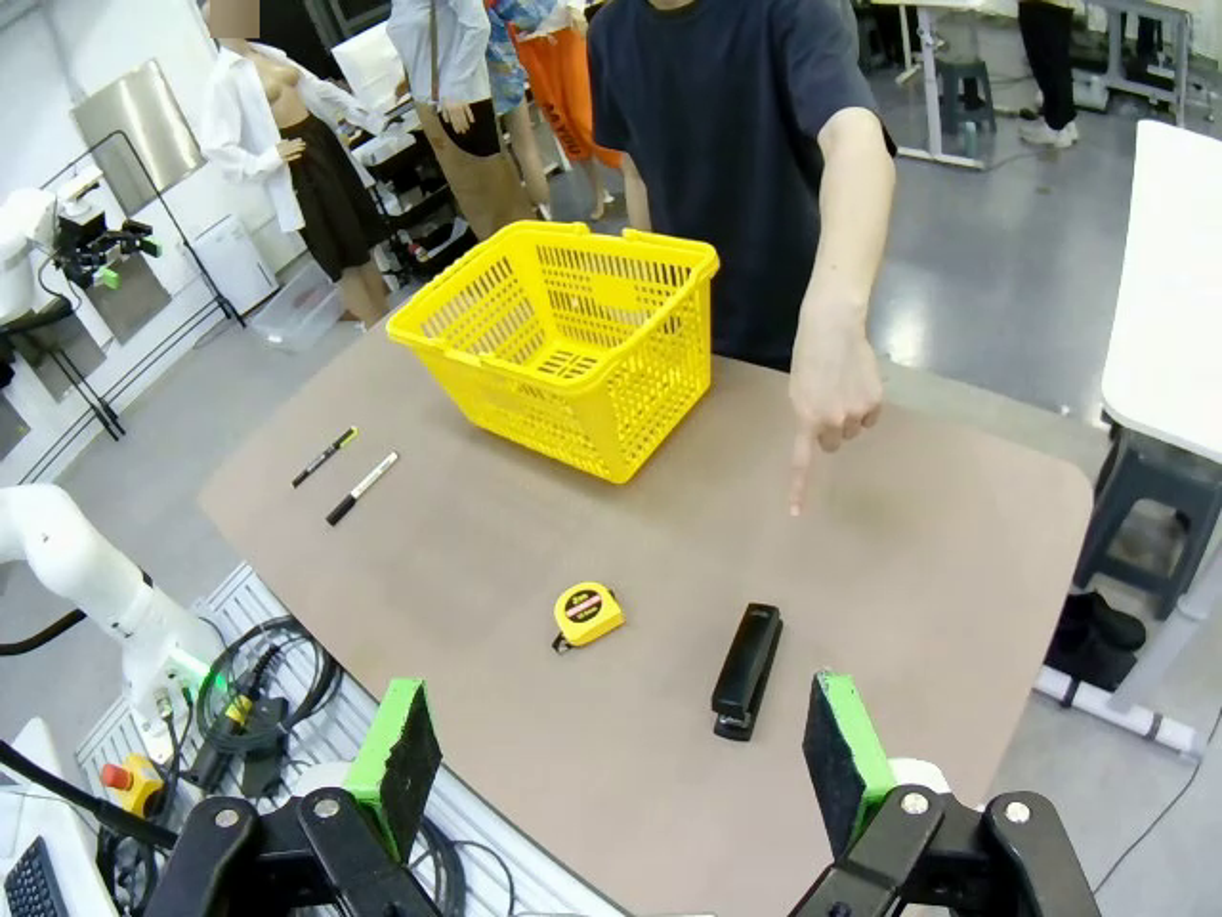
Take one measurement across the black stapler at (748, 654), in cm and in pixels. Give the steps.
Physical span ≈ 12.0 cm
Edge pixels: (725, 738), (763, 605)
Span in the image = sqrt((763 - 725)^2 + (738 - 605)^2) = 138 px
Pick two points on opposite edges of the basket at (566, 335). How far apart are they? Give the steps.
Physical span ≈ 27.6 cm
Edge pixels: (512, 440), (598, 236)
Span in the image = sqrt((598 - 512)^2 + (440 - 236)^2) = 221 px
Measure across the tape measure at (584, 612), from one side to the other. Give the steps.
Physical span ≈ 5.9 cm
Edge pixels: (559, 626), (614, 598)
Span in the image = sqrt((614 - 559)^2 + (626 - 598)^2) = 62 px
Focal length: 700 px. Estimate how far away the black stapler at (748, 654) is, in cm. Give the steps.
Distance from the camera = focal length * physical span / span in the image = 700 * 12.0 / 138 = 60.9 cm
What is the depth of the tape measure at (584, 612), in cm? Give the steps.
Distance from the camera = focal length * physical span / span in the image = 700 * 5.9 / 62 = 66.6 cm
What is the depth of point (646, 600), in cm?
67.9
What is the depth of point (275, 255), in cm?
392.8
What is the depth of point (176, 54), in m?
2.898
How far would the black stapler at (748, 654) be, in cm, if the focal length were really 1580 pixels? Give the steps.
Distance from the camera = focal length * physical span / span in the image = 1580 * 12.0 / 138 = 137.4 cm
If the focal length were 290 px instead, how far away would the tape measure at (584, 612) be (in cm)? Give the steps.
Distance from the camera = focal length * physical span / span in the image = 290 * 5.9 / 62 = 27.6 cm
